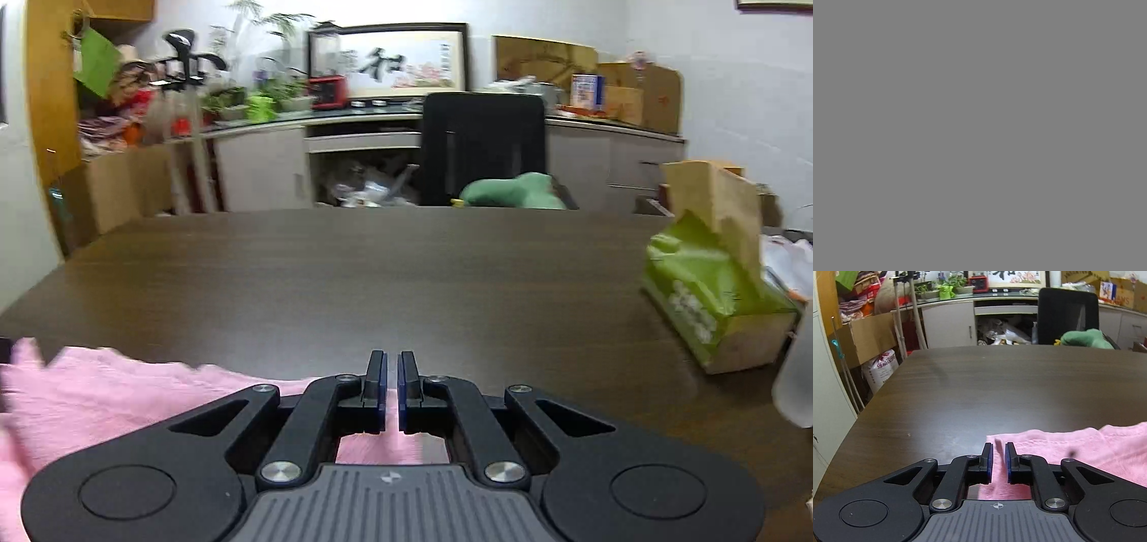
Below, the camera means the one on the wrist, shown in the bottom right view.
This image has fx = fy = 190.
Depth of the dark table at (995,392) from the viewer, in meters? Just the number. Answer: 0.348
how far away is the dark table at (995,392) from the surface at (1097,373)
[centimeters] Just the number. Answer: 25.2
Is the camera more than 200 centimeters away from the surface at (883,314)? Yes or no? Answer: no
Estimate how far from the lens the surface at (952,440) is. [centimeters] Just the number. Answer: 26.1
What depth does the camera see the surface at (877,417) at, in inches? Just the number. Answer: 12.5
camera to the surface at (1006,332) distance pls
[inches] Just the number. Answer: 58.9
